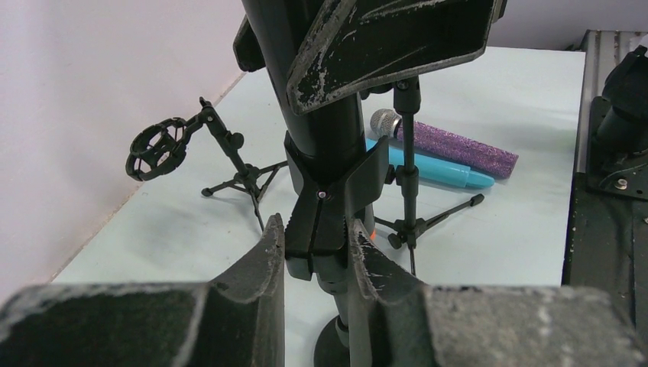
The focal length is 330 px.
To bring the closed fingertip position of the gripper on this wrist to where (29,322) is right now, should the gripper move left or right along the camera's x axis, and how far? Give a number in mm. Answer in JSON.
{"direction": "left", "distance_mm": 27}

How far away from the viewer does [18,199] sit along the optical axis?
0.501 metres

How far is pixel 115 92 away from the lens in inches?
23.19

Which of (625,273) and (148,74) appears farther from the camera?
(148,74)

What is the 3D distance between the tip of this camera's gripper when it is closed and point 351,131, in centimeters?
4.5

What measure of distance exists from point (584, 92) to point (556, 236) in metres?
0.303

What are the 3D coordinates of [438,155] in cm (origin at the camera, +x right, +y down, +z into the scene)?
(17.9, -4.5, 52.5)

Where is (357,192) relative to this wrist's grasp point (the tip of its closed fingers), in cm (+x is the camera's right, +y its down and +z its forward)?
(1.7, -1.5, 1.2)

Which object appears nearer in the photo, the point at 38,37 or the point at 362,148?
the point at 362,148

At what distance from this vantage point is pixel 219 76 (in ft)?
2.596

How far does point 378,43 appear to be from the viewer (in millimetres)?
116

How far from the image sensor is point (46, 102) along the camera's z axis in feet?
1.652

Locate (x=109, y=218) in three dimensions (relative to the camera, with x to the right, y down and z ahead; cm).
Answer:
(-41.2, 6.5, 61.9)

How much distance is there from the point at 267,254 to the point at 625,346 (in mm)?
82

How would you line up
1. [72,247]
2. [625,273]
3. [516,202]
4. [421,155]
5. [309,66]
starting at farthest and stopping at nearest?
[72,247] → [421,155] → [516,202] → [625,273] → [309,66]

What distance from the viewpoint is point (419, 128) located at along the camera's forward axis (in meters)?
0.540

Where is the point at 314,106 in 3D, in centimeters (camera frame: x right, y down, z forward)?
(-0.4, -2.7, 11.6)

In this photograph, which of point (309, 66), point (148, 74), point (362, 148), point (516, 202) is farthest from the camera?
point (148, 74)

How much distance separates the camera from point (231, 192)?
0.586 m

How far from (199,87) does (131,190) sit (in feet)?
0.886

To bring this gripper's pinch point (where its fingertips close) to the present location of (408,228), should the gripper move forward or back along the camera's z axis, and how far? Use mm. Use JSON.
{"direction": "forward", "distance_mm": 271}

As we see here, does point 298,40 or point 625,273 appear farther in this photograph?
point 625,273

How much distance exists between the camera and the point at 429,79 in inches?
26.24

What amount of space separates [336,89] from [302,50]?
0.057 ft

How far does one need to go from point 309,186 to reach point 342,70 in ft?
0.184

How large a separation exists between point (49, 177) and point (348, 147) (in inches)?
23.48

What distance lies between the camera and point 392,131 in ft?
1.818
